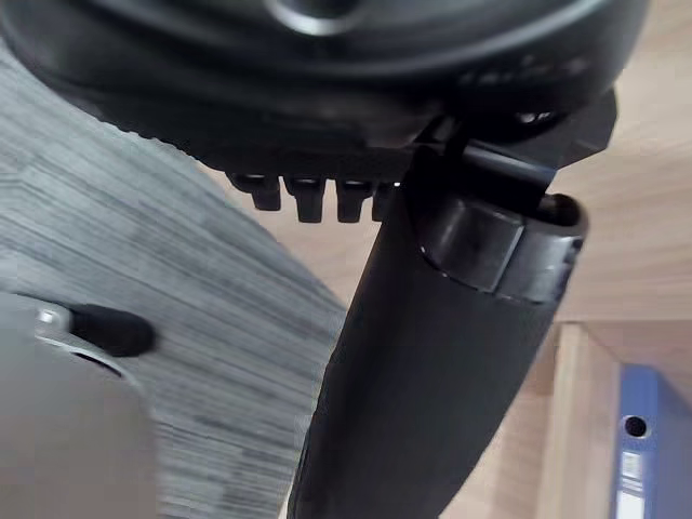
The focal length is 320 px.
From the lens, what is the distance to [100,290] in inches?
19.31

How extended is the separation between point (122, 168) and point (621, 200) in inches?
25.69

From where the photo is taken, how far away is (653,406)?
0.38 m

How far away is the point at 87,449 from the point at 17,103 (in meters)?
0.62

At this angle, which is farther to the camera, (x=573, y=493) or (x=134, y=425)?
(x=573, y=493)

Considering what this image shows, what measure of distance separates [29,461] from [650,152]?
1.078ft

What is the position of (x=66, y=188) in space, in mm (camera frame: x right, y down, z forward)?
(-435, -131, 480)

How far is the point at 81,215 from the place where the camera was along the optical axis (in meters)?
0.49

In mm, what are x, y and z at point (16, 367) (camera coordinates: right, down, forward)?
(-110, 29, 103)

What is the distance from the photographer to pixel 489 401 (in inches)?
1.75

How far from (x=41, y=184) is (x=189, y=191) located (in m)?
0.20

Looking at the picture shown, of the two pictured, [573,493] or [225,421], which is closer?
[573,493]

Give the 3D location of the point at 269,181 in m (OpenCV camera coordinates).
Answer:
(-0.032, -0.035, 0.117)

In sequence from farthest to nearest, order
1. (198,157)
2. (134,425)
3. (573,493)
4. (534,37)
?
(573,493) > (134,425) > (198,157) > (534,37)

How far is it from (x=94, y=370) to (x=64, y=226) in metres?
0.49

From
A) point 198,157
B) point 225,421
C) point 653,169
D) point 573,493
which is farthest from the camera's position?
point 225,421

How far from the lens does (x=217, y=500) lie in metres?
0.55

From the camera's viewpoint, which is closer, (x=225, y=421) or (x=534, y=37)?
(x=534, y=37)

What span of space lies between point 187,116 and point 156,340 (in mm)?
578

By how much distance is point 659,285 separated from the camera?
0.895ft

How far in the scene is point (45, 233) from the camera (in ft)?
1.52

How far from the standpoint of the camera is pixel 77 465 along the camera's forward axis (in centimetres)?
9.5

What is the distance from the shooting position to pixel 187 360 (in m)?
0.54
